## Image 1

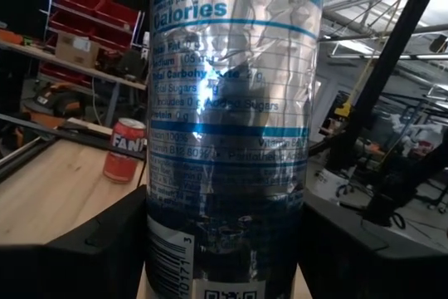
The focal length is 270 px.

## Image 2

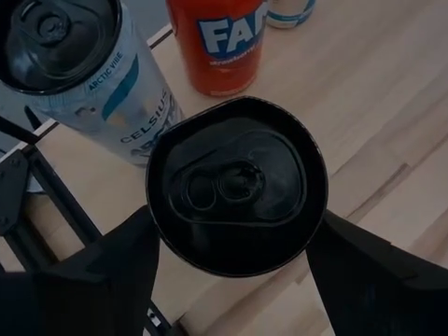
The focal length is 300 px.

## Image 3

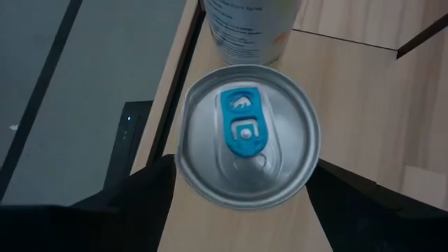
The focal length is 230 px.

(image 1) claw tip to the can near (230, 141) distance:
5 cm.
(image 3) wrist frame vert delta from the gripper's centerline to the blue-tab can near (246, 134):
Up by 3 cm.
